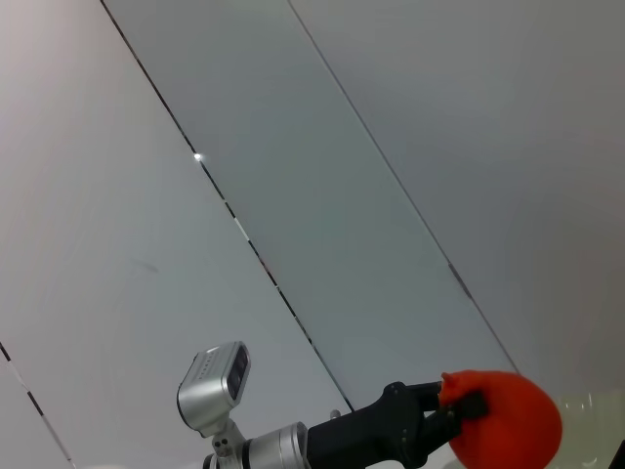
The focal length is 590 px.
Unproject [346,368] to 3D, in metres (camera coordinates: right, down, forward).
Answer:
(0.043, 0.212, 0.943)

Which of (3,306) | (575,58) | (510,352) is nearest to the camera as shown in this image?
(575,58)

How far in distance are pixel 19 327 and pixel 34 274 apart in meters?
0.076

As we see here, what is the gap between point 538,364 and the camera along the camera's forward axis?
64.5 centimetres

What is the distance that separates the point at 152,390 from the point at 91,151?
1.207 feet

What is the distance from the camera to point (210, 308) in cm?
92.8

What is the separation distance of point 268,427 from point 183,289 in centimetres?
25.4

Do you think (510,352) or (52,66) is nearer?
(510,352)

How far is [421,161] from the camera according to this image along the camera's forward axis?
626 mm

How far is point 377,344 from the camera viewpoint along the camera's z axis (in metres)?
0.851

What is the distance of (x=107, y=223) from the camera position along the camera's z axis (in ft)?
2.918

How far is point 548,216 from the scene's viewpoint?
543 millimetres

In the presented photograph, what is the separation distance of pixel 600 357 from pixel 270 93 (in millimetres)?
484

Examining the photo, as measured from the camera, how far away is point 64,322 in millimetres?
840

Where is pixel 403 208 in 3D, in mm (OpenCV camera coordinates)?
(98, -32, 681)

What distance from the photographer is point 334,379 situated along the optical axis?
992 mm

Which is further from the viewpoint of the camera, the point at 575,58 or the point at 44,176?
the point at 44,176

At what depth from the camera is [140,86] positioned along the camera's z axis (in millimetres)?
947

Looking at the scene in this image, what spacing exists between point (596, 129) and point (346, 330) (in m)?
0.513

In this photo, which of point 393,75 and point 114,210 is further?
point 114,210

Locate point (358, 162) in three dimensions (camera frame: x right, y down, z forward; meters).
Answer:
(0.047, -0.087, 0.700)

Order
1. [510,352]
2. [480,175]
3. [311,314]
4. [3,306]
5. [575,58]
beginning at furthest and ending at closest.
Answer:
[311,314]
[3,306]
[510,352]
[480,175]
[575,58]

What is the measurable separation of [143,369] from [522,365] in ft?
1.737
